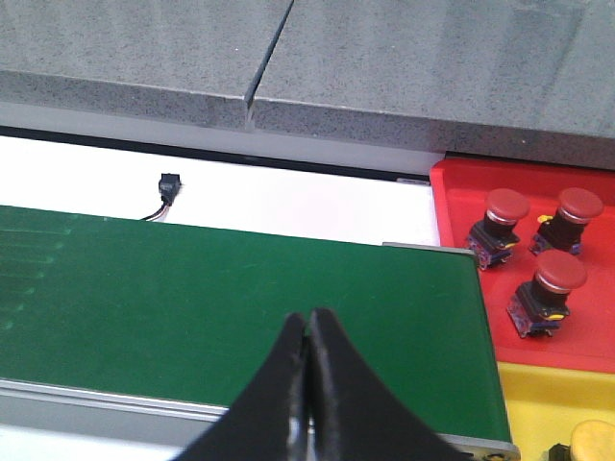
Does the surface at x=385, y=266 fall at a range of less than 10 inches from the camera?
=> nope
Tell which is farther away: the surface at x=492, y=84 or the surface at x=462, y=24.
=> The surface at x=462, y=24 is deeper.
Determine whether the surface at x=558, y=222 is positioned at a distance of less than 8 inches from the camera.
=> nope
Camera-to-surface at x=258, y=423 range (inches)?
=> Somewhere near 2.7 inches.
